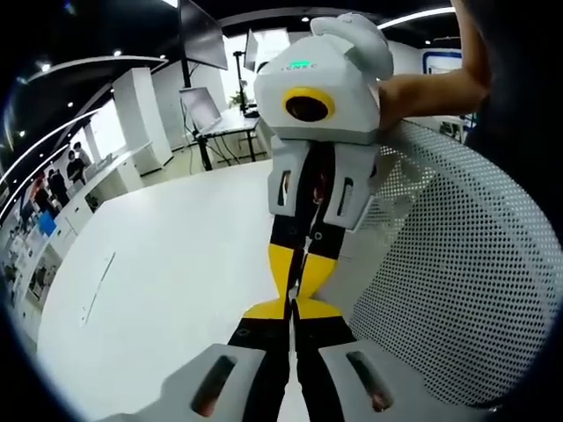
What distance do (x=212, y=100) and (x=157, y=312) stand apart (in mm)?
1094

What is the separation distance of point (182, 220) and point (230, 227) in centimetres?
17.8

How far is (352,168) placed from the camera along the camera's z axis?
0.114 m

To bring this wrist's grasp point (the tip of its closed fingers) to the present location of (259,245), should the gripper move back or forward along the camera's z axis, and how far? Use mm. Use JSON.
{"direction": "forward", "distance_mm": 255}

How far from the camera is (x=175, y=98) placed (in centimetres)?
340.9

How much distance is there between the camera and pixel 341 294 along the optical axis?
267 mm

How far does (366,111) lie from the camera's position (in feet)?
0.240

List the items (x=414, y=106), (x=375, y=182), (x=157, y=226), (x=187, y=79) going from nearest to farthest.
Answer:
(x=375, y=182), (x=414, y=106), (x=157, y=226), (x=187, y=79)

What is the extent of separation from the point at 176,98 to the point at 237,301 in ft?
16.715

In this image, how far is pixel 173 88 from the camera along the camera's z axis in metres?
3.238

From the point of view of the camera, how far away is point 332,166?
0.133 m

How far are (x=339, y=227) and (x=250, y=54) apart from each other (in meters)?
1.675

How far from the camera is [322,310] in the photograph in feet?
0.286

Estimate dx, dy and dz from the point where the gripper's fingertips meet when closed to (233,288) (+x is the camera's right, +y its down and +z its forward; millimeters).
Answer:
(-93, 87, 179)

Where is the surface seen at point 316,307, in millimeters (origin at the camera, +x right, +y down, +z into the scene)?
(16, 52, 92)

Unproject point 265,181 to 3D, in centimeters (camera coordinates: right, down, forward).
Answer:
(-7.0, -9.7, 59.4)

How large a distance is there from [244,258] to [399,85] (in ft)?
1.218

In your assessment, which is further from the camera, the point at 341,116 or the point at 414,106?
the point at 414,106

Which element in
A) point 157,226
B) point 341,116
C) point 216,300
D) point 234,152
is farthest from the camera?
point 234,152

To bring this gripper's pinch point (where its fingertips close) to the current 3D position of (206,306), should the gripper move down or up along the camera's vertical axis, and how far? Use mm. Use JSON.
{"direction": "down", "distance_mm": 116}

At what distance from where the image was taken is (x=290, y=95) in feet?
0.239

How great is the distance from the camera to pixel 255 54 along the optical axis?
1.234 metres

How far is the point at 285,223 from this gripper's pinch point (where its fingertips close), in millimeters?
43

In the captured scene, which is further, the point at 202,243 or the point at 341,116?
the point at 202,243

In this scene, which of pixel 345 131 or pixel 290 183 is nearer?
pixel 345 131

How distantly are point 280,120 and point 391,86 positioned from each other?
0.397ft

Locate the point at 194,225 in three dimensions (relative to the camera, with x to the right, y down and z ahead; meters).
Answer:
(-0.250, 0.037, 0.461)
